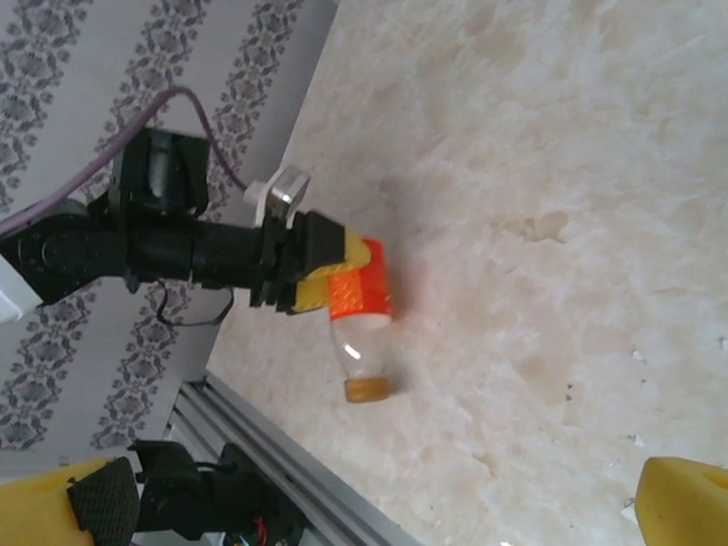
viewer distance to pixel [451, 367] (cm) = 43.7
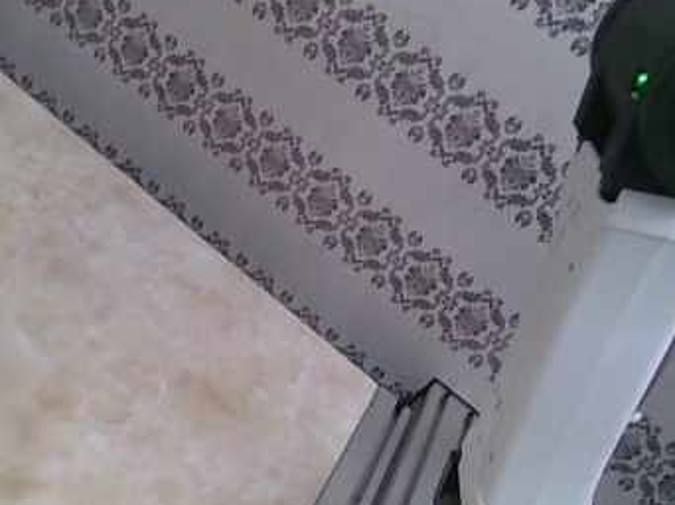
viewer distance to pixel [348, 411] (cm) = 64.4
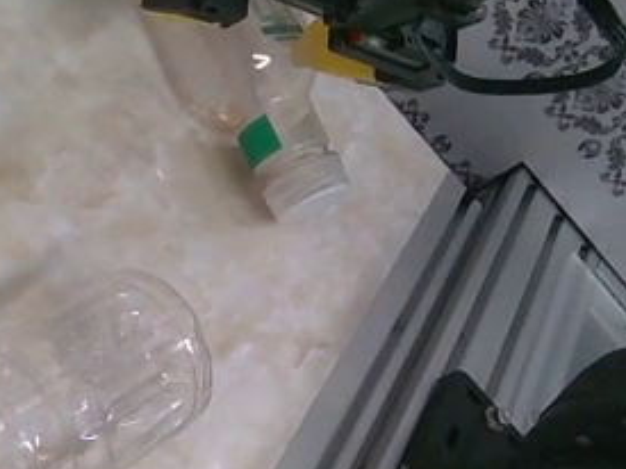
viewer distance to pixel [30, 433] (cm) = 26.6
